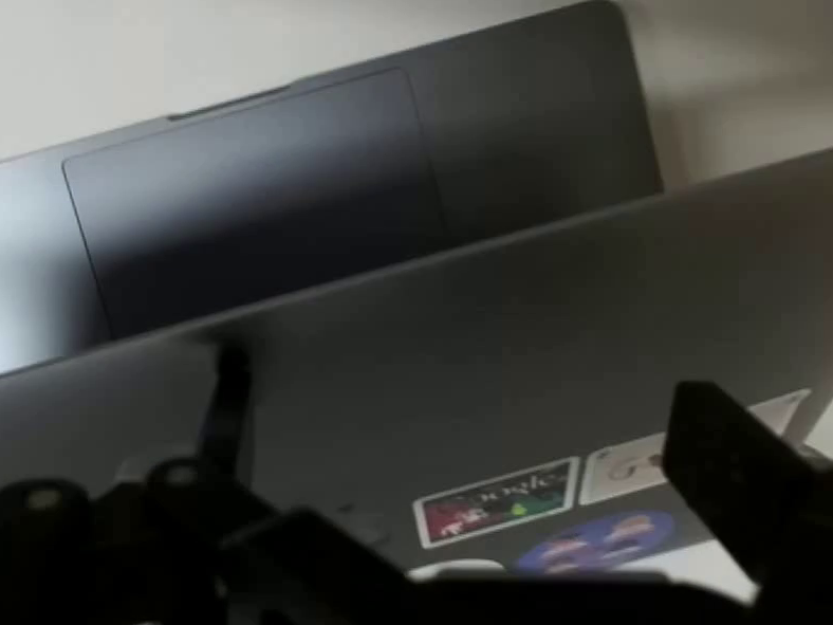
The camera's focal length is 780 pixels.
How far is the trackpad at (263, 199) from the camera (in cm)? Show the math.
Actual size ≈ 13.6 cm
Edge pixels: (88, 248), (426, 155)
Size in pixels = √((426 - 88)² + (248 - 155)²) = 351 px
Distance from the camera = focal length · actual size / size in pixels = 780 · 13.6 / 351 = 30.2 cm
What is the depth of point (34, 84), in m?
0.302
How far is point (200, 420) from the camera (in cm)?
16.5
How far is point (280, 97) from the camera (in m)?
0.300
